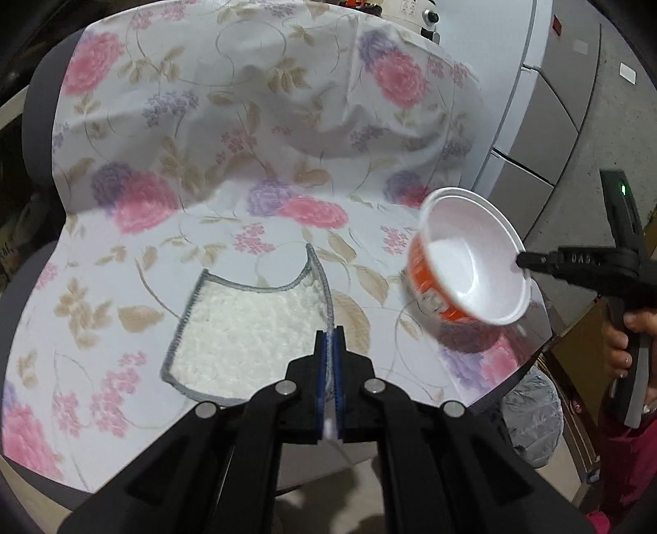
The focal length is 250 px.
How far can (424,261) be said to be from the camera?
19.3cm

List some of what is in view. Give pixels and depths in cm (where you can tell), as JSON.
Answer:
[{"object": "bowl", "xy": [472, 258], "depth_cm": 24.8}, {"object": "crinkled translucent bag", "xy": [529, 414]}, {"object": "grey chair", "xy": [36, 115]}, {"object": "white fleecy cloth", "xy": [246, 329], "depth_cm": 18.5}]

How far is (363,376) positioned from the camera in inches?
3.34

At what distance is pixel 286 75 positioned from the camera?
0.846 feet

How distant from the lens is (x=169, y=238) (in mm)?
259

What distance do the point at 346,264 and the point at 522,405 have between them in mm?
676

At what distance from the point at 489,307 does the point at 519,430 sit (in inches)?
21.75

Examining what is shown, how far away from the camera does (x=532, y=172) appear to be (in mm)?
522

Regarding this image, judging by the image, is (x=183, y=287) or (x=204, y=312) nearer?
(x=204, y=312)

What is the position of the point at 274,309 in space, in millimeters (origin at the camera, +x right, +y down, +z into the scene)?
(-44, 26, 204)

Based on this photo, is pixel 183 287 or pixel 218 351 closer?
pixel 218 351

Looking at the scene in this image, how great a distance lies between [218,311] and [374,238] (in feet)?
0.738

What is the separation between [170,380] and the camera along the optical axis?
0.144m

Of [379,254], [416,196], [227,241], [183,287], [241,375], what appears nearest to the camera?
[241,375]

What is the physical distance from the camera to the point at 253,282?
0.732 ft

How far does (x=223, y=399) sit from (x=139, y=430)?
7.2cm

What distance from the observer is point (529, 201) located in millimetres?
624

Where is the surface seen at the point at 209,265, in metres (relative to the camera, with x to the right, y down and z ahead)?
(-0.117, -0.011, 0.231)
